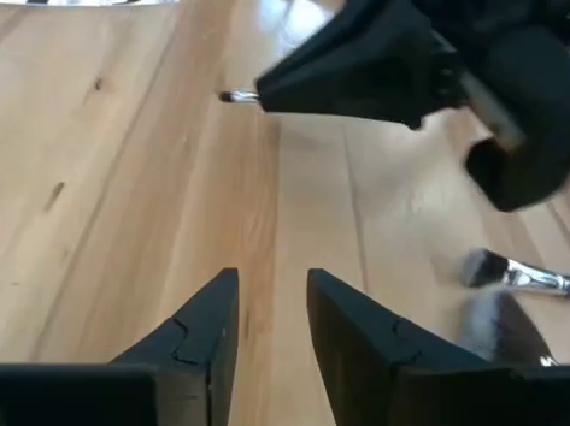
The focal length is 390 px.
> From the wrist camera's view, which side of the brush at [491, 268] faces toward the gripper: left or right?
left
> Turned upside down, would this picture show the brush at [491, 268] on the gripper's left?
yes
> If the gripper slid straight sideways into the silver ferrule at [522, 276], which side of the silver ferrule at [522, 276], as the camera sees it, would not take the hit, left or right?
right
